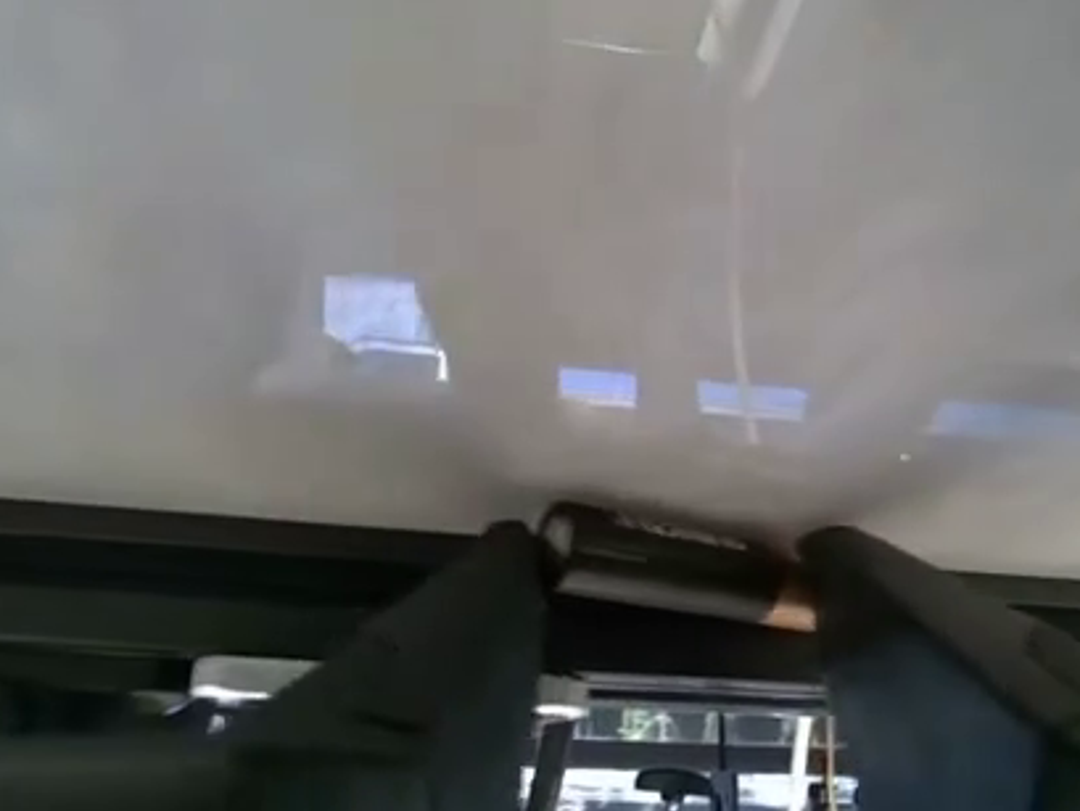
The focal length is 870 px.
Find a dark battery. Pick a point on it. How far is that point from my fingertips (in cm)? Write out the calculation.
Where the fingertips would meet: pixel (686, 562), depth ~ 10.9 cm
Dark battery: pixel (648, 564), depth ~ 10.5 cm
Forward = object depth - fingertip depth = 10.5 - 10.9 = -0.4 cm
Right of the fingertips ~ -0.5 cm
Down from the fingertips ~ 0.0 cm
Total distance = sqrt(forward**2 + right**2 + down**2) = sqrt((-0.4)**2 + (-0.5)**2 + 0.0**2) = 0.6 cm
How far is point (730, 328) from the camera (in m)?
0.075
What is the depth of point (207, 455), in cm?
9.8
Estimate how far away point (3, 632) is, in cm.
10.5
